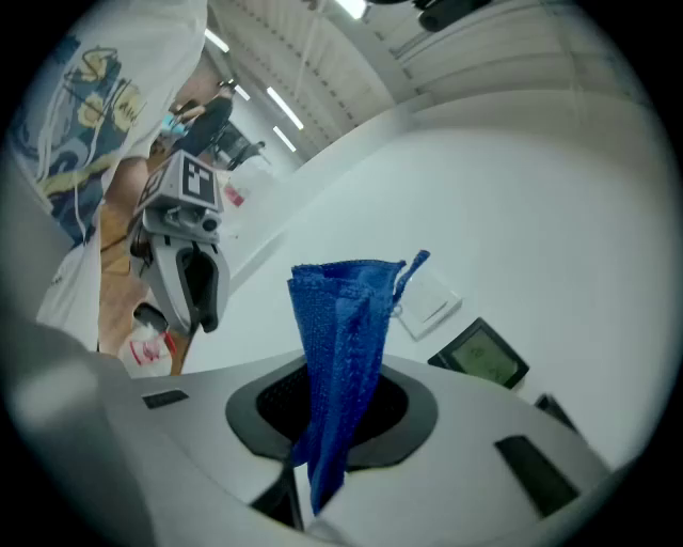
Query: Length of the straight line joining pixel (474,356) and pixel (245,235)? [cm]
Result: About 141.3 cm, straight-line.
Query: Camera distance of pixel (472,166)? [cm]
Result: Looks like 36.6 cm.
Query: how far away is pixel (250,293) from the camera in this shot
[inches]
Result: Around 27.7 in.
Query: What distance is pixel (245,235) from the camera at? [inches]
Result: It's roughly 45.6 in from the lens.
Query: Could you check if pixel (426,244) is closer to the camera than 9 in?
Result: No
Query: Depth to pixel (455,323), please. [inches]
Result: 7.1 in or so.
